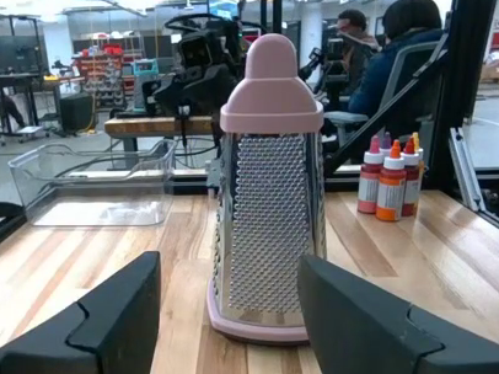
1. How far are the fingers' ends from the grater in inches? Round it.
9 in
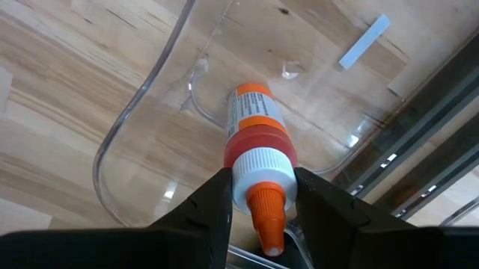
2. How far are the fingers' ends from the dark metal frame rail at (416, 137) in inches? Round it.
6 in
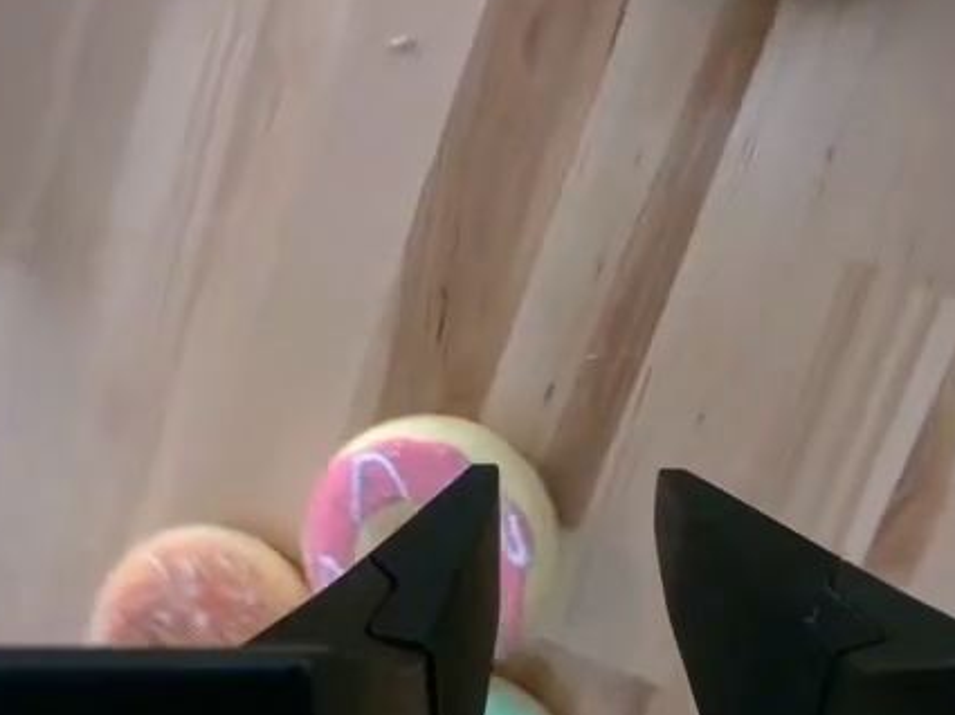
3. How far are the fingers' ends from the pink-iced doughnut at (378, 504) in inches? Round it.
5 in
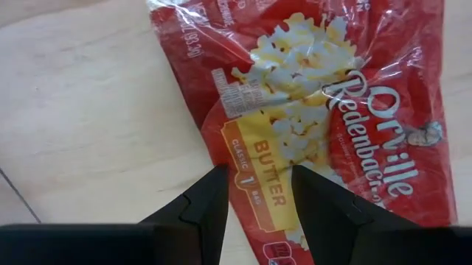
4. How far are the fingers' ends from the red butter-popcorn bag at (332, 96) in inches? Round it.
2 in
